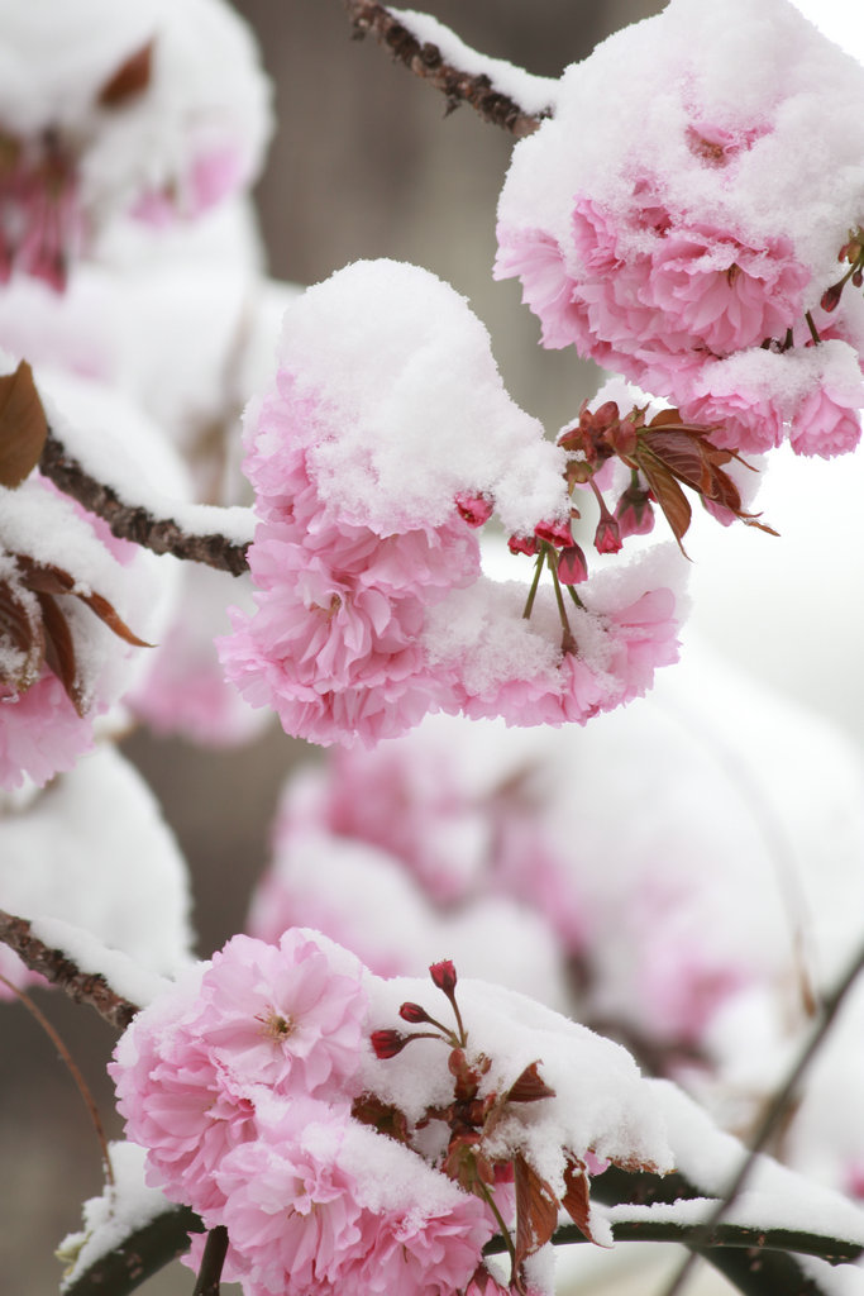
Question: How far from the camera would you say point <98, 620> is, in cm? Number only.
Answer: 59.7

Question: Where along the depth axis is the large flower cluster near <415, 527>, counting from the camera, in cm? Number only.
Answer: 47.2

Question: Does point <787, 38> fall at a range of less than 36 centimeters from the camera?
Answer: No

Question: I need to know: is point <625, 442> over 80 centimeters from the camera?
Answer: No

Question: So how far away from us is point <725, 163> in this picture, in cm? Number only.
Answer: 48.0

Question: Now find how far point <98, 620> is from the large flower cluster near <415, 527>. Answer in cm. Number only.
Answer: 16.9

